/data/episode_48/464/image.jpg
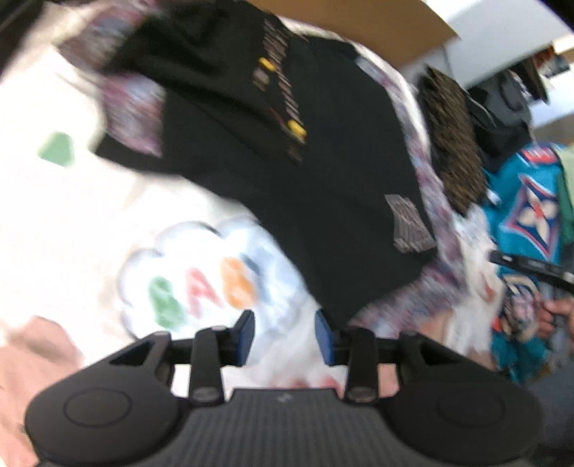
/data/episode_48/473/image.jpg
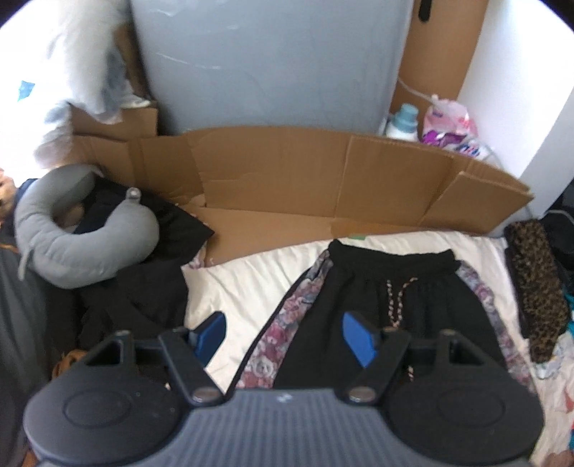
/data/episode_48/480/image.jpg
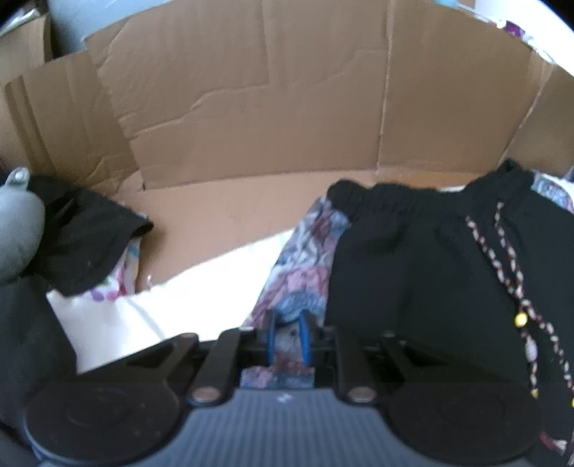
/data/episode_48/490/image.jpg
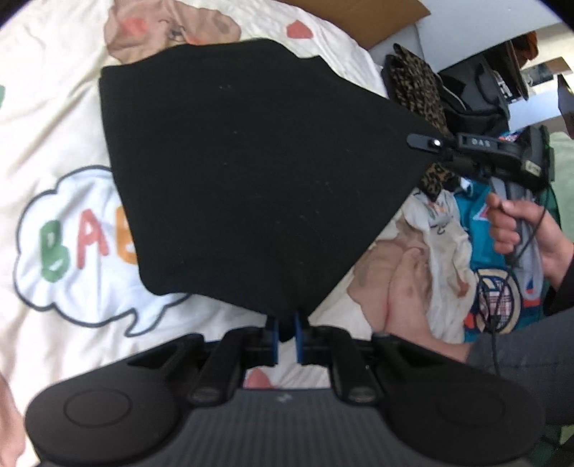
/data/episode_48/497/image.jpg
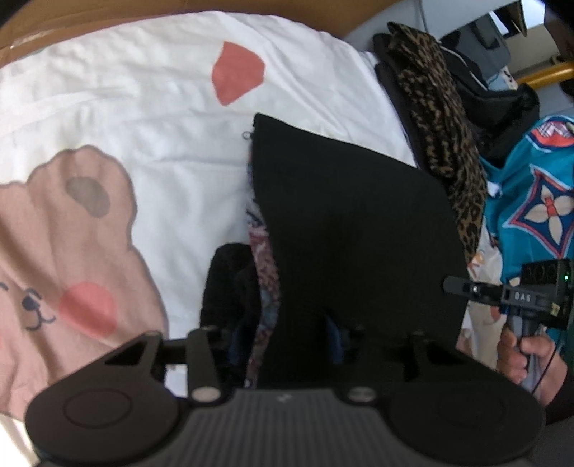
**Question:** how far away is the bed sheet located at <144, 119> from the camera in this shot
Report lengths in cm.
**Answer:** 15.2 cm.

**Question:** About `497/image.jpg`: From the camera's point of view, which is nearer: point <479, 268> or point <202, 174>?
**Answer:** Point <202, 174>, I think.

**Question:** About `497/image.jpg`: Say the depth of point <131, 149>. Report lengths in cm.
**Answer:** Depth: 14.7 cm.

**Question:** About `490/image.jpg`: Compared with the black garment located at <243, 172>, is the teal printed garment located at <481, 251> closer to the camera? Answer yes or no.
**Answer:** no

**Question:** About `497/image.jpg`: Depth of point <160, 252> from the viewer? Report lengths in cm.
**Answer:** The camera is 15.3 cm from point <160, 252>.

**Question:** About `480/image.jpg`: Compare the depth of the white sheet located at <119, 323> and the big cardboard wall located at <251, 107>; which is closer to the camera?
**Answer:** the white sheet

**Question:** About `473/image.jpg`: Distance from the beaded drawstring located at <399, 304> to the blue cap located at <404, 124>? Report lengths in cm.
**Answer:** I get 36.5 cm.

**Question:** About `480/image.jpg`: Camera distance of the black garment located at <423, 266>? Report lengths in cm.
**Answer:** It's 18.1 cm away.

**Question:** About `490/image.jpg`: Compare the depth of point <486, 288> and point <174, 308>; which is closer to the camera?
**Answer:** Point <174, 308> is closer to the camera.

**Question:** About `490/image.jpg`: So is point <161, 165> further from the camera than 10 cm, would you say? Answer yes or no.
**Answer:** yes

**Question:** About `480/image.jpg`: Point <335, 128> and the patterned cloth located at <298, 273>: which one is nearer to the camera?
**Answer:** The patterned cloth located at <298, 273>.

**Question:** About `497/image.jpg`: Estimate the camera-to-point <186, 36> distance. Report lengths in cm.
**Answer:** Its depth is about 17.1 cm.

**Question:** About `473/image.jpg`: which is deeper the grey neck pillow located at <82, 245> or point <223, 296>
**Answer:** Probably point <223, 296>.

